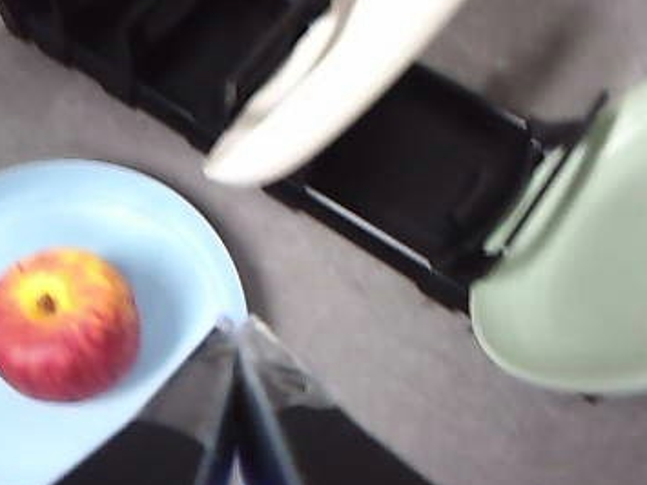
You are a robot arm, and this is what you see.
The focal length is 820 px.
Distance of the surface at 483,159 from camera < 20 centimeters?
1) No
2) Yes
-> 1)
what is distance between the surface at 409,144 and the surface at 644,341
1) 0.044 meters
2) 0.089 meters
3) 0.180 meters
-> 3)
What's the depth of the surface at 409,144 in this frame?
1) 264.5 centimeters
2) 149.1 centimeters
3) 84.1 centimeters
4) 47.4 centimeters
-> 4)
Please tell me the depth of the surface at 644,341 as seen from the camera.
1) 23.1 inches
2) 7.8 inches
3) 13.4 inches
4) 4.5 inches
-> 3)
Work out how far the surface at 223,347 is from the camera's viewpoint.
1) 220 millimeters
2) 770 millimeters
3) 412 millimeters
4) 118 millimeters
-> 4)
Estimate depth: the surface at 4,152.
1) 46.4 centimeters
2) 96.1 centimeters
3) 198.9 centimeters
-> 1)
